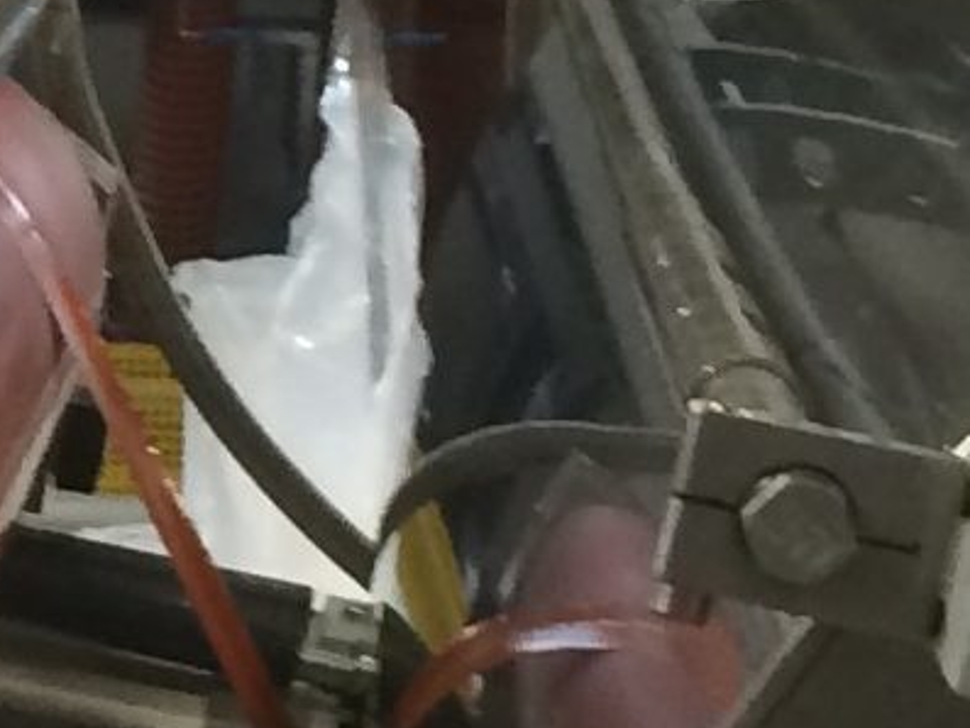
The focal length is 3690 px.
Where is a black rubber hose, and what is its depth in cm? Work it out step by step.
Location: (184, 335)
Opposite edges: (62, 3), (365, 585)
Apparent span = sqrt((365 - 62)**2 + (585 - 3)**2) = 656 px
Actual span ~ 47.4 cm
Depth = focal length * actual span / apparent span = 3690 * 47.4 / 656 = 266.6 cm
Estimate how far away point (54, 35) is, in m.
2.562
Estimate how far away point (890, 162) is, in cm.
206.9
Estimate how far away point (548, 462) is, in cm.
206.8
